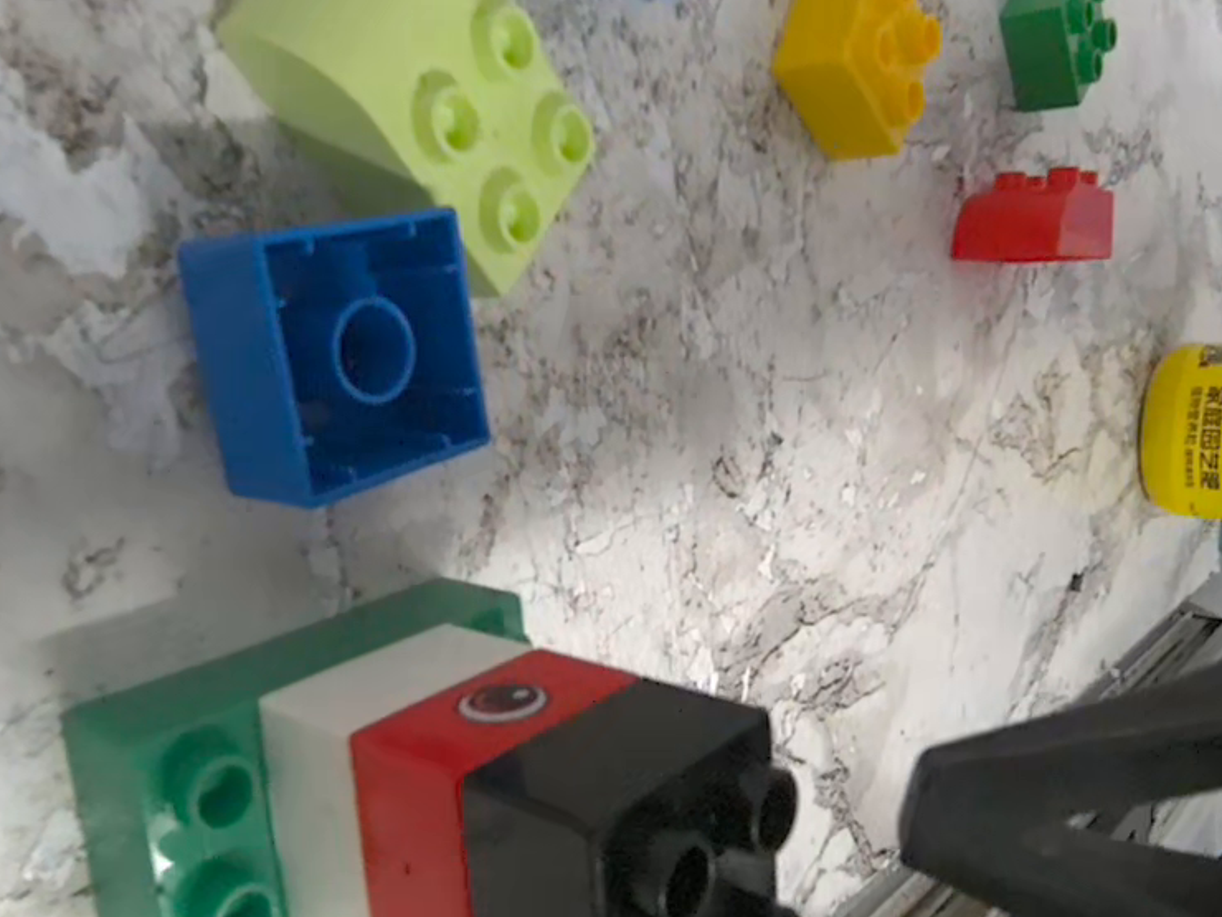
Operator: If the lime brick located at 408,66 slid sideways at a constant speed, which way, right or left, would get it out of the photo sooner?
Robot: left
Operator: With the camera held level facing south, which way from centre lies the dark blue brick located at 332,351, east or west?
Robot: east
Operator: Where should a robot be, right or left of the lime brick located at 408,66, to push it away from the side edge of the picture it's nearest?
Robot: left
